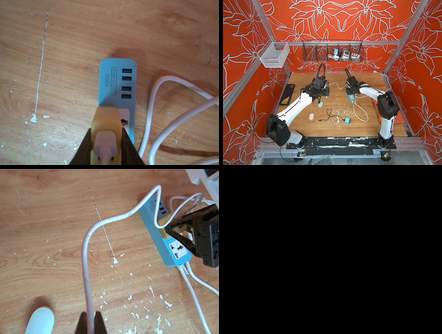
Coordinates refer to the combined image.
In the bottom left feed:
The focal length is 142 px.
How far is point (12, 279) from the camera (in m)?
0.267
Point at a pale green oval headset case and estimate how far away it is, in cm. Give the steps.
Location: (39, 328)
Edge pixels: (28, 323), (51, 332)
Size in pixels = sqrt((51 - 28)^2 + (332 - 323)^2) = 25 px
Real size ≈ 4.1 cm
Distance from the camera = focal length * real size / size in pixels = 142 * 4.1 / 25 = 23.3 cm
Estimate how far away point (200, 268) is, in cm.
34.6
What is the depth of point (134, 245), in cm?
33.0
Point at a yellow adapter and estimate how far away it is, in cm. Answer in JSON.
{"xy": [163, 221], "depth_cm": 30.3}
